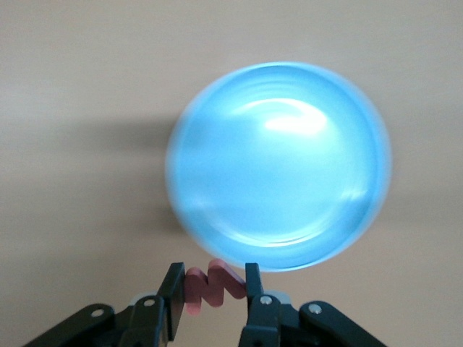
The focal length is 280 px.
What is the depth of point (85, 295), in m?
0.316
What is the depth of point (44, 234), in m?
0.302
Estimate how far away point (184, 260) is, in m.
0.304
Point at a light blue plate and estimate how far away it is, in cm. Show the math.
Position in the image: (278, 157)
Edge pixels: (166, 166), (390, 166)
Size in the image = 390 - 166 = 224 px
Real size ≈ 22.5 cm
Depth = focal length · real size / size in the image = 280 · 22.5 / 224 = 28.1 cm
